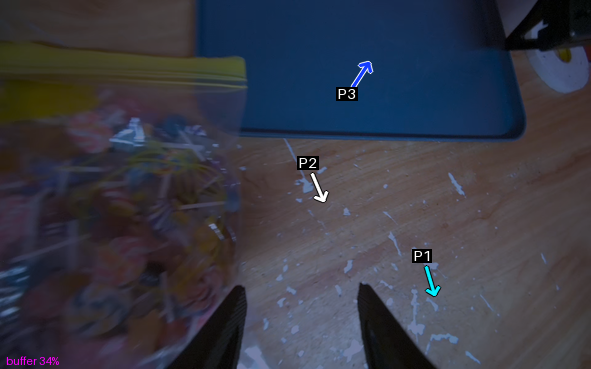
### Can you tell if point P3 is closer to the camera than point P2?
no

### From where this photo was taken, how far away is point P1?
20.1 cm

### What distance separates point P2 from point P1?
13.9 cm

